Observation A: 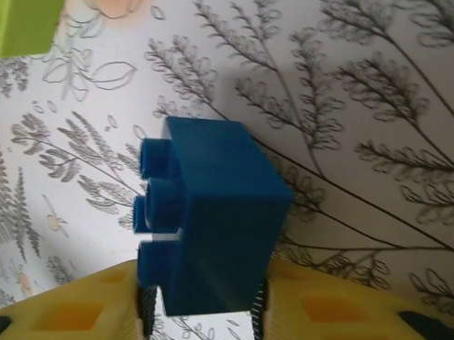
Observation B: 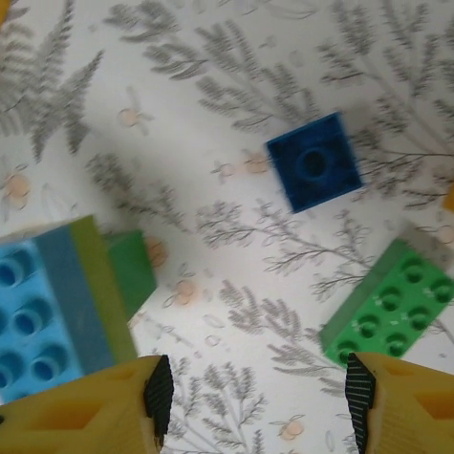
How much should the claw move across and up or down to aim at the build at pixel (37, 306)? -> Lining the jaws up with the build at pixel (37, 306) requires a translation of 6.7 centimetres to the left and 0.3 centimetres up.
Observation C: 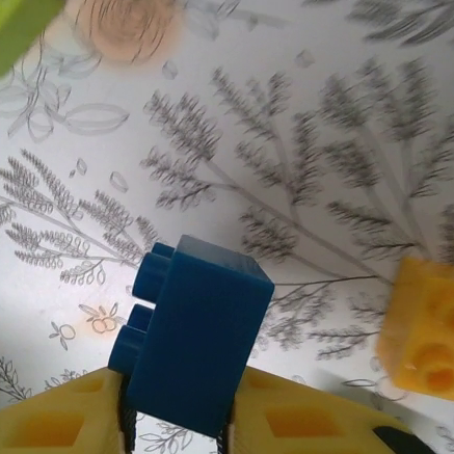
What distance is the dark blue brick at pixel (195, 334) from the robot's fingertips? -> Distance from the claw tips to the dark blue brick at pixel (195, 334) is estimated at 2.4 centimetres.
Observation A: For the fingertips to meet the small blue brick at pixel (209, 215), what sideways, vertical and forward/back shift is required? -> Getting the fingertips onto the small blue brick at pixel (209, 215) requires moving 0.1 centimetres to the right, 3.3 centimetres up and 1.8 centimetres back.
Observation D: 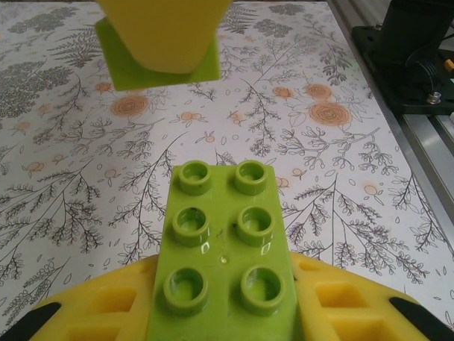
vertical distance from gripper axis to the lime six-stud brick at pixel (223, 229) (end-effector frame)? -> In the tool frame, the up-or-down offset from the tool line to the lime six-stud brick at pixel (223, 229) is 2.5 centimetres up.
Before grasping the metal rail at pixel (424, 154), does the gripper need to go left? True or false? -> False.
